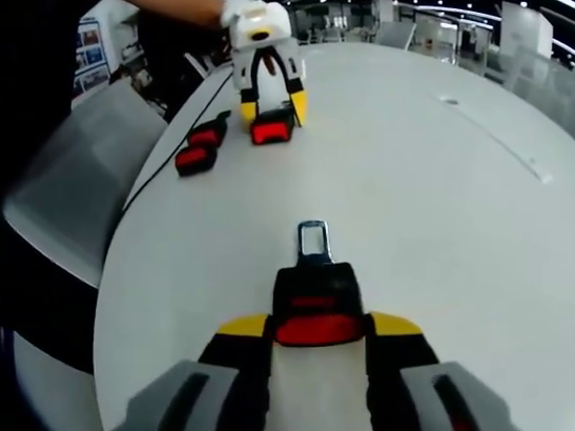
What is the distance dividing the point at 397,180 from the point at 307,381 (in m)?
0.189

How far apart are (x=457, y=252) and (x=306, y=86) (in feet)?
1.508

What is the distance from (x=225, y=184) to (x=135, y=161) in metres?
0.263

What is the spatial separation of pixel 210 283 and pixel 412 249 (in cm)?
15.6

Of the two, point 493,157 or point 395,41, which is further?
point 395,41

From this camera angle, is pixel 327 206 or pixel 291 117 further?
pixel 291 117

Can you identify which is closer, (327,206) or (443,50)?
(327,206)

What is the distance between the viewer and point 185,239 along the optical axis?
0.194 metres

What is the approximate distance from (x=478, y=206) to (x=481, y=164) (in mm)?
88

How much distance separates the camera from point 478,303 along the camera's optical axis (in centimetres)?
10.3

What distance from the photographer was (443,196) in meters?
0.172

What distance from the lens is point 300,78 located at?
259mm

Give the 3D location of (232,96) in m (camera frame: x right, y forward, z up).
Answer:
(-0.146, 0.495, 0.302)

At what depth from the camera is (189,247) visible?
18.6 centimetres

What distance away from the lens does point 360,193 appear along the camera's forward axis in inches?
7.59

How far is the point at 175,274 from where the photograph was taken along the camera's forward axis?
0.169 meters

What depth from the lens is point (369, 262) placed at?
147mm

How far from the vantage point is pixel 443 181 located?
185 mm

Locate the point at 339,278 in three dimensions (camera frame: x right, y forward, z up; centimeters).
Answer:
(2.8, 11.5, -3.4)

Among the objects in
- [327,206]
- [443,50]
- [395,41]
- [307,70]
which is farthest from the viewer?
[443,50]

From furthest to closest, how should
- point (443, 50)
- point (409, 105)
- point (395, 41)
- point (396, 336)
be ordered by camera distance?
point (443, 50), point (395, 41), point (409, 105), point (396, 336)

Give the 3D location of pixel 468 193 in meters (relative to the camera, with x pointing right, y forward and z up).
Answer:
(0.180, 0.168, 0.023)

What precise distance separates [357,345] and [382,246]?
0.246ft
